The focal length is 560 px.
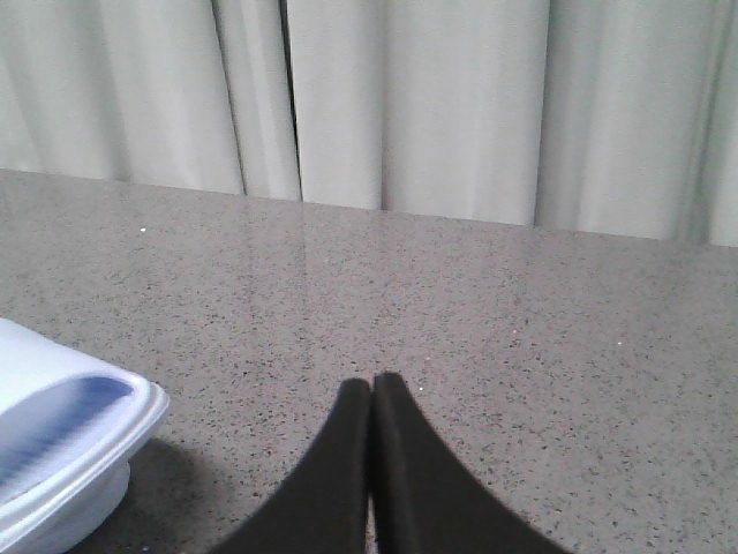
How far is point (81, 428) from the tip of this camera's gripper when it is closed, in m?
0.170

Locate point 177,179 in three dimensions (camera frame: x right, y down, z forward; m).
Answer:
(-0.247, -0.107, 0.712)

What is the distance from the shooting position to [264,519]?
68 mm

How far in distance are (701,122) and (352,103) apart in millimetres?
338

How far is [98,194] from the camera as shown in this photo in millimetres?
688

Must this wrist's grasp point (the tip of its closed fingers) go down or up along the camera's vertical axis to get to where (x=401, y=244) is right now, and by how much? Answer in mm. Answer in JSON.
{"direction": "up", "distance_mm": 53}

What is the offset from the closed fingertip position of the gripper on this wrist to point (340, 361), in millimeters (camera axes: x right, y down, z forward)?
(-24, 36, 276)

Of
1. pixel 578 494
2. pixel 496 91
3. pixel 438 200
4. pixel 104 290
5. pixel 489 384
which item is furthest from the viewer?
pixel 438 200

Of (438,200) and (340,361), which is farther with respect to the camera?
(438,200)

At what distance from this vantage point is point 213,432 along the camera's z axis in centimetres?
33.6

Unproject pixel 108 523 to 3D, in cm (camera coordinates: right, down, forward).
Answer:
(-13.1, 12.7, 28.1)

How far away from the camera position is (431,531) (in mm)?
64

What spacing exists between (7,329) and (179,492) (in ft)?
0.392

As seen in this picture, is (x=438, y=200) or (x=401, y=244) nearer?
(x=401, y=244)

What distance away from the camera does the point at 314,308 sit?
45.5 centimetres

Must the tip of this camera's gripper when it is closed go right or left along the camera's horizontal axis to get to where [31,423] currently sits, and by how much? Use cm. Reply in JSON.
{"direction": "left", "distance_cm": 13.8}

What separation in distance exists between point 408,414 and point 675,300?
17.34 inches

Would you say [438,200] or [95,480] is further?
[438,200]

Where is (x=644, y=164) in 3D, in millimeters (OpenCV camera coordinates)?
(260, -96, 546)

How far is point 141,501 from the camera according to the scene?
292mm

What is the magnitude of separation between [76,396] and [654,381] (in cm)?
33.8

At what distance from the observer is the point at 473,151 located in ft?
1.933

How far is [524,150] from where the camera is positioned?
571mm

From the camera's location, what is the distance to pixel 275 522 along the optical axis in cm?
6.7

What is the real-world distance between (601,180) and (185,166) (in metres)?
0.479

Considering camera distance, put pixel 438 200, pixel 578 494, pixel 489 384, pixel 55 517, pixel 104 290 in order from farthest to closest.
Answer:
pixel 438 200 → pixel 104 290 → pixel 489 384 → pixel 578 494 → pixel 55 517

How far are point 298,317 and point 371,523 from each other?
0.261 m
